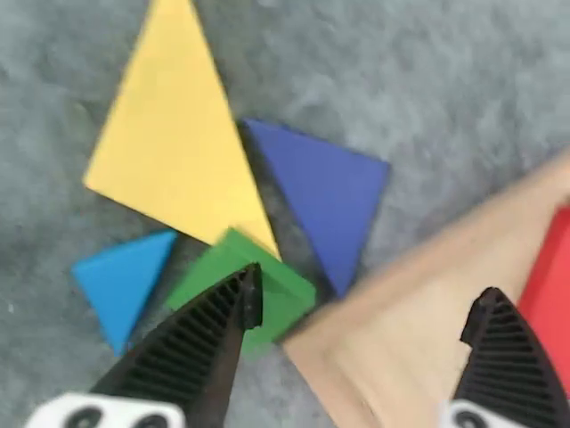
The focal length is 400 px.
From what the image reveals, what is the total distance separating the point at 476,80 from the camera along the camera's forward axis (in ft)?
0.443

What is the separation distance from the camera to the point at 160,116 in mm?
123

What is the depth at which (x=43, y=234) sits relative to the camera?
0.135m

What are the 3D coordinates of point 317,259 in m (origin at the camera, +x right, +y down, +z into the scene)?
(0.008, 0.016, 0.145)

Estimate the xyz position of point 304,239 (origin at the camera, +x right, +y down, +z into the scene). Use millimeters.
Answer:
(3, 9, 145)

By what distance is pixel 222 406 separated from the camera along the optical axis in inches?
3.70

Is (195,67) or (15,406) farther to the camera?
(15,406)

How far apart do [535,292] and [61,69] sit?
178mm

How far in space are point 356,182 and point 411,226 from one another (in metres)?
0.028

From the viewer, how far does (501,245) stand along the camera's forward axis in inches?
5.89

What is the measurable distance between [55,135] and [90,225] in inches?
1.21

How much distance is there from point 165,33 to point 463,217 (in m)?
0.117

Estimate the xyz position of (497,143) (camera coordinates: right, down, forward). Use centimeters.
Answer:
(7.1, -2.5, 14.1)

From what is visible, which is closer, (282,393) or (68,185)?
(68,185)

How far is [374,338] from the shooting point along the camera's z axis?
0.152m

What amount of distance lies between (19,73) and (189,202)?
0.065 m

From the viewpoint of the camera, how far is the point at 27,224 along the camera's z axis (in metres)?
0.134

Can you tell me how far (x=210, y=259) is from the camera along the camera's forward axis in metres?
0.130

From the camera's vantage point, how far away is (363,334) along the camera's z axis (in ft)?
0.497

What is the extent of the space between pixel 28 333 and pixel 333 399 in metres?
0.114
